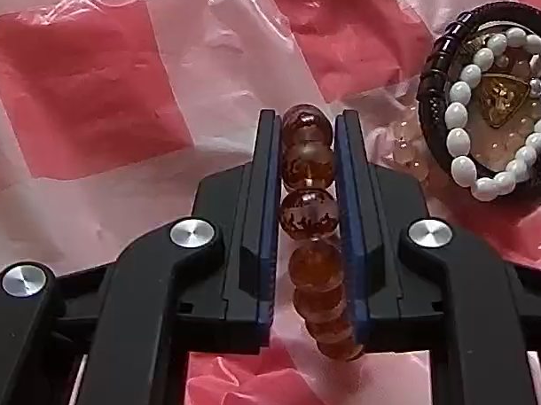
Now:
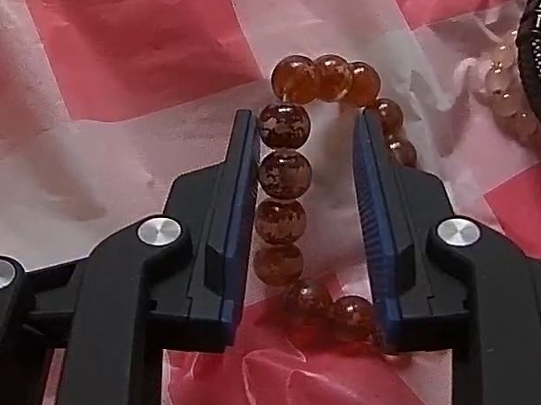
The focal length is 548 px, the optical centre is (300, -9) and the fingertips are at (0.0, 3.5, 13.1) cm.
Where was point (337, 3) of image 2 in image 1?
[260, 79]
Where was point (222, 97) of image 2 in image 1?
[161, 160]
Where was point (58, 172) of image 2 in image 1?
[20, 222]
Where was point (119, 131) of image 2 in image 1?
[73, 188]
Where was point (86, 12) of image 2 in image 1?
[42, 85]
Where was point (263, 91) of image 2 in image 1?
[197, 155]
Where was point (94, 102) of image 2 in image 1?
[50, 163]
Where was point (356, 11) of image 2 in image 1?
[277, 87]
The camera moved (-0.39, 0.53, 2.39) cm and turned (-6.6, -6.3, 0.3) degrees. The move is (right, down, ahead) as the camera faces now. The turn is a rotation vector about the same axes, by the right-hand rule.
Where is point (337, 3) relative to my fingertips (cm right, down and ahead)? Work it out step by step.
Match in image 1: (260, 79)
Lens distortion: small
With the camera's turn undone = (260, 79) rotated by (6.6, 6.3, -0.3) degrees = (321, 15)
Parallax in x = 321 - 337 = -16 px
Pixels from centre = 321 - 300 = 21 px
Depth = (focal length × move right - pixels from centre × move ahead) / parallax = (548 × (-0.39) - 21 × 2.39) / (-16) = (-213.72 - 50.19) / (-16) = -263.91 / (-16) = 16.5 cm
Right of the camera = (x - centre x) × depth / focal length = (337 - 300) × 16.5 / 548 = 1.1 cm
Down from the camera = (y - centre y) × depth / focal length = (3 - (-9)) × 16.5 / 548 = 0.4 cm
Offset = (right, down, depth) - fingertips = (1.1, 0.4, 16.5) - (0.0, 3.5, 13.1) = (1.1, -3.1, 3.4) cm
Is that point where the fingertips would close? no
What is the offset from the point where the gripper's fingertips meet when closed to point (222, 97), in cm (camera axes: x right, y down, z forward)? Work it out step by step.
Match in image 1: (161, 160)
Lens distortion: too large to triangulate
Depth by eye ≈ 14.1 cm
Right of the camera = (x - centre x) × depth / focal length = (222 - 300) × 14.1 / 548 = -2.0 cm
Down from the camera = (y - centre y) × depth / focal length = (97 - (-9)) × 14.1 / 548 = 2.7 cm
Offset = (right, down, depth) - fingertips = (-2.0, 2.7, 14.1) - (0.0, 3.5, 13.1) = (-2.0, -0.8, 1.0) cm
Is that point where the fingertips would close? maybe
